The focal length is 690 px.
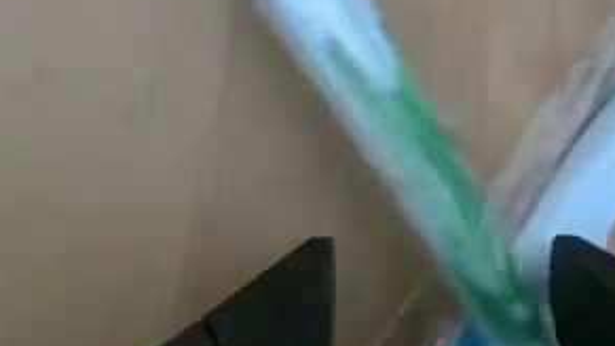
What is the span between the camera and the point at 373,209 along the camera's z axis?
0.114 meters

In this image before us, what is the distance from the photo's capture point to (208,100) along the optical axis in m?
0.110

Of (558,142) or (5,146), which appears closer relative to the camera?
(5,146)

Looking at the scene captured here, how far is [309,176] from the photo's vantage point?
0.112 meters

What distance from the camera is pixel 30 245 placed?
102 mm

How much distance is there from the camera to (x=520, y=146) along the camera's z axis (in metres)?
0.122

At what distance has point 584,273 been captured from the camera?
8.8 cm

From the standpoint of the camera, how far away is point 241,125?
111mm

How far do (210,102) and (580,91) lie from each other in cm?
6.9

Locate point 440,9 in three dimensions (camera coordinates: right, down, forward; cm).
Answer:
(2.4, -3.0, 12.2)

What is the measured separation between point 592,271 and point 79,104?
7.7cm

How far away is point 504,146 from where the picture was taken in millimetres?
121

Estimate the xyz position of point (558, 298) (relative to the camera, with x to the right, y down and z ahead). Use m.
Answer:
(0.037, 0.019, 0.098)

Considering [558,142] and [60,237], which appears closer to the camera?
[60,237]

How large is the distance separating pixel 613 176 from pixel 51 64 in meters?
0.095

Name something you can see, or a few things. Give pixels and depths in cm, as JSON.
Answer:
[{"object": "blue-and-white toothbrush", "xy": [592, 176], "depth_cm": 11.6}, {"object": "green-and-white toothbrush", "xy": [326, 15], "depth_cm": 10.4}]
